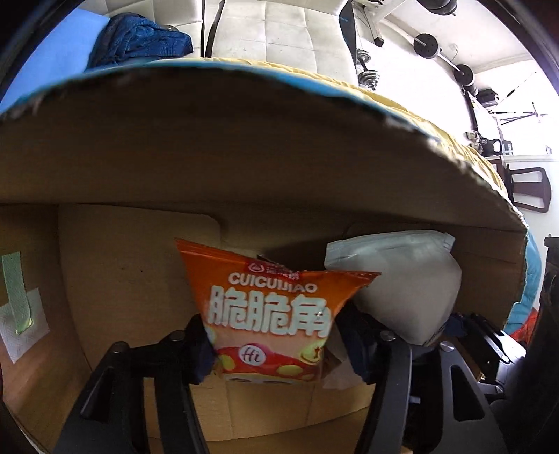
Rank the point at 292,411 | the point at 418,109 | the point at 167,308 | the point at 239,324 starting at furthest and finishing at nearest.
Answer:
the point at 418,109
the point at 292,411
the point at 167,308
the point at 239,324

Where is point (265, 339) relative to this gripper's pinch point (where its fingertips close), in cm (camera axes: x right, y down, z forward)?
(-0.6, 0.7, -5.0)

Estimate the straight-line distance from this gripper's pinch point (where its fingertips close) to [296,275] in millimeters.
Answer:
41

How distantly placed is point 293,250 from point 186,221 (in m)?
0.06

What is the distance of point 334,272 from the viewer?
0.10 metres

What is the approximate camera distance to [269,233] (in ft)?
0.38

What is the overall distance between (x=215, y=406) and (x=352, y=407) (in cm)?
14.5

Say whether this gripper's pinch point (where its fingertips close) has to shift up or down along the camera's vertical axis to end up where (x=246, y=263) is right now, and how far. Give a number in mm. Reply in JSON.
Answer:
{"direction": "up", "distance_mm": 23}

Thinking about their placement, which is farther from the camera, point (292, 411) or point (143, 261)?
point (292, 411)

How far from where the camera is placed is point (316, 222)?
123 millimetres

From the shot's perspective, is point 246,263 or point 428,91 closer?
point 246,263

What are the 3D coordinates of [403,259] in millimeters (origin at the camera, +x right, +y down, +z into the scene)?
(71, 13, 108)

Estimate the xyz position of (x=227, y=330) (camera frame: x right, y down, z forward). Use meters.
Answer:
(-0.022, 0.039, 0.081)

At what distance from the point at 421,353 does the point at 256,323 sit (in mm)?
71

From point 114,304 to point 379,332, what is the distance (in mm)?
139

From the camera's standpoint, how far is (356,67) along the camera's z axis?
84.9 cm

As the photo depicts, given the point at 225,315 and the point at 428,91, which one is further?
the point at 428,91

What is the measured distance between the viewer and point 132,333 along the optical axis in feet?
0.32

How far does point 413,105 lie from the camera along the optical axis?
1054mm

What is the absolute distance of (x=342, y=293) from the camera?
0.09 meters

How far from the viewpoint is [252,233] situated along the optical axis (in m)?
0.11

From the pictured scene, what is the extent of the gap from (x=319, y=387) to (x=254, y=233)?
0.14 metres

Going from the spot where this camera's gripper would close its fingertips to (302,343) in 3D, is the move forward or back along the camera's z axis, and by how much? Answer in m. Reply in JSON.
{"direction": "back", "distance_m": 0.050}

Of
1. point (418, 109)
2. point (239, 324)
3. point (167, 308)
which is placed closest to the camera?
point (239, 324)

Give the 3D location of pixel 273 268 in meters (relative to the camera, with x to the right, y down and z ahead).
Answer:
(-0.003, 0.014, 0.096)

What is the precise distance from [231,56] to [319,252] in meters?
0.51

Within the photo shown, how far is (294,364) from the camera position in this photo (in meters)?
0.08
